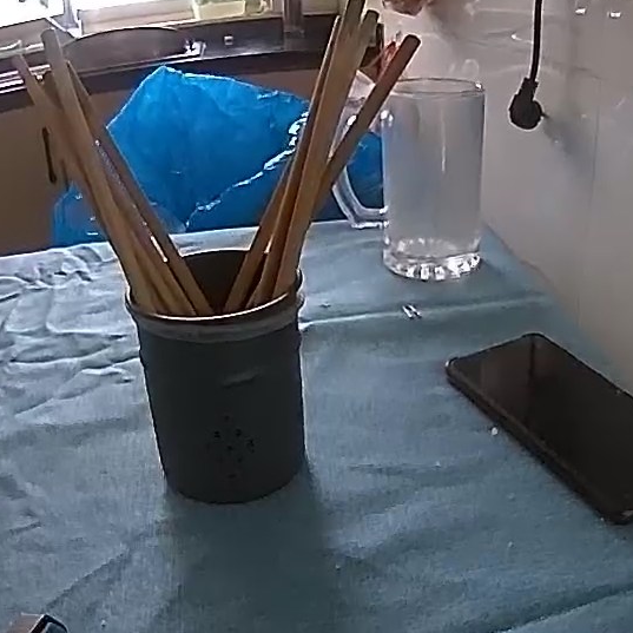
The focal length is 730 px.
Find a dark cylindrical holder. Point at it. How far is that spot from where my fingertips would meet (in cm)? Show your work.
Where the fingertips would meet: pixel (376, 612), depth ≈ 12.9 cm
Dark cylindrical holder: pixel (223, 380), depth ≈ 31.0 cm
Forward = object depth - fingertip depth = 31.0 - 12.9 = 18.1 cm
Right of the fingertips ≈ -6.5 cm
Down from the fingertips ≈ -5.1 cm
Distance = √(forward² + right² + down²) = √(18.1² + (-6.5)² + (-5.1)²) = 19.9 cm
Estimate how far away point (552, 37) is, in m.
0.688
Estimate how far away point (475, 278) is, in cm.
57.0
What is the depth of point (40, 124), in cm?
137.0
